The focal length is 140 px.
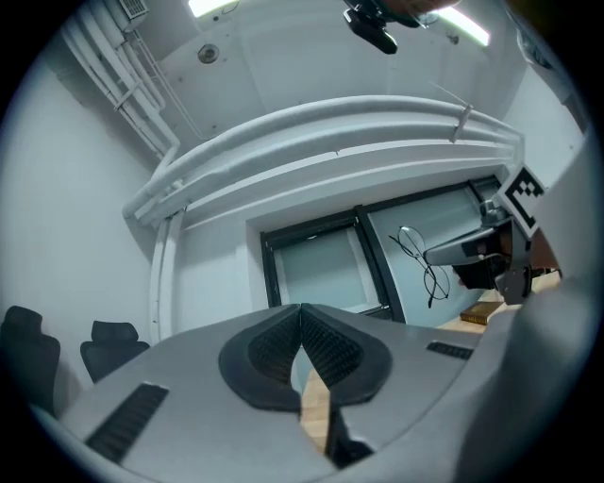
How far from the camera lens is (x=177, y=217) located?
3.362 ft

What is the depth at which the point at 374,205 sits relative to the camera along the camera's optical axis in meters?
1.241

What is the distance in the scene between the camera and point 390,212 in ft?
4.079

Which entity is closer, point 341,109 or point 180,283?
point 341,109

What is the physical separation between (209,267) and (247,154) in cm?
89.7

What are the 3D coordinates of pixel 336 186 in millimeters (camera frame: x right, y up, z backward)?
(276, 408, -1042)

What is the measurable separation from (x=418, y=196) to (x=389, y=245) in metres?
0.670

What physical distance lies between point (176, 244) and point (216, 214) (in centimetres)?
44.3

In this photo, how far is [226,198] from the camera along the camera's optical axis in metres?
1.112

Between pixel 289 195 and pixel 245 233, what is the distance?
1.462 feet

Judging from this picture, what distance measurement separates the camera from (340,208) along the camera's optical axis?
1.222 m

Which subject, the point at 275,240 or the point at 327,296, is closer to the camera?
the point at 327,296

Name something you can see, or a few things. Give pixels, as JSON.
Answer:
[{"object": "glasses", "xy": [416, 246]}]

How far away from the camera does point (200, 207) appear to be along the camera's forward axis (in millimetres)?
1120

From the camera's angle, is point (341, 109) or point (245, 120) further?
point (245, 120)

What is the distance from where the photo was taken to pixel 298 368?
2.968ft

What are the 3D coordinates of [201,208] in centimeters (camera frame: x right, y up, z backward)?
(-90.4, 28.4, -113.1)

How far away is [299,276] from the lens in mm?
1201
